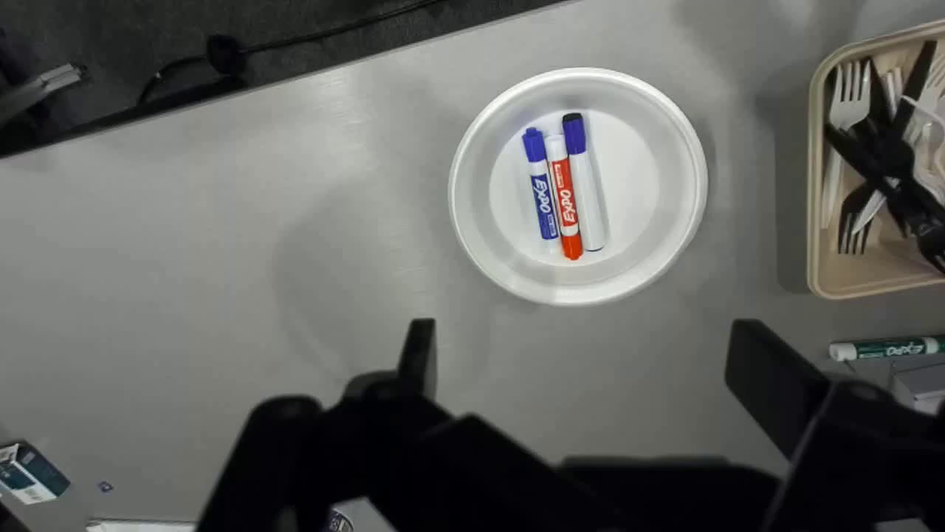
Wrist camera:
(1) Right or left: which way would the plate at [644, 193] need to move to be horizontally centred in the frame?
Solution: left
(2) Check this for me: is the plate at [644, 193] wider than 47 cm?
Solution: no
